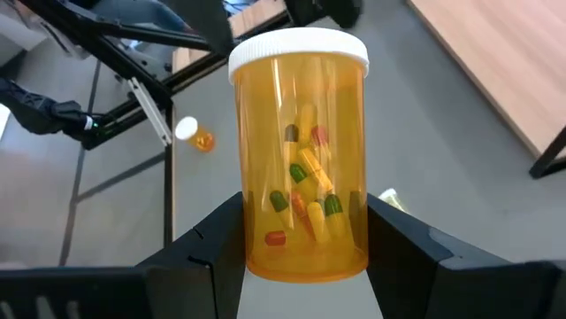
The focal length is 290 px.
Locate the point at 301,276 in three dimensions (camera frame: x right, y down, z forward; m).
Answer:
(0.005, 0.032, 0.078)

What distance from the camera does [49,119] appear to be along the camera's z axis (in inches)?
24.63

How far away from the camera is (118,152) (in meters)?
0.70

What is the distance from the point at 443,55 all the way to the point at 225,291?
1.571ft

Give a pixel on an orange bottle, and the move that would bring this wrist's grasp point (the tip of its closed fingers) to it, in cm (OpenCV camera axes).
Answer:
[305, 156], offset (-0.4, -1.9, -2.9)

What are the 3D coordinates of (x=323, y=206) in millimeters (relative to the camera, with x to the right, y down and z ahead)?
(11, 13, 79)

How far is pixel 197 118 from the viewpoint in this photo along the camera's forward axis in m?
0.61

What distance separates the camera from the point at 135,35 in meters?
0.53

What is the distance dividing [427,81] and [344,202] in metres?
0.42

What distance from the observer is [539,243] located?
0.978 ft

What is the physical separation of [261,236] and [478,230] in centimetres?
33.7

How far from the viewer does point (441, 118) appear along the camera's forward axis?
1.292 ft

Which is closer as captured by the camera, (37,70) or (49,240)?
(49,240)

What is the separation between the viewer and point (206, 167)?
1.787ft

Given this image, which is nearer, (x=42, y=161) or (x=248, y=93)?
(x=248, y=93)

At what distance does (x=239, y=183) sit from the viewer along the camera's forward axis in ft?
1.63

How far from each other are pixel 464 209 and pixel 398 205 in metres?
0.07
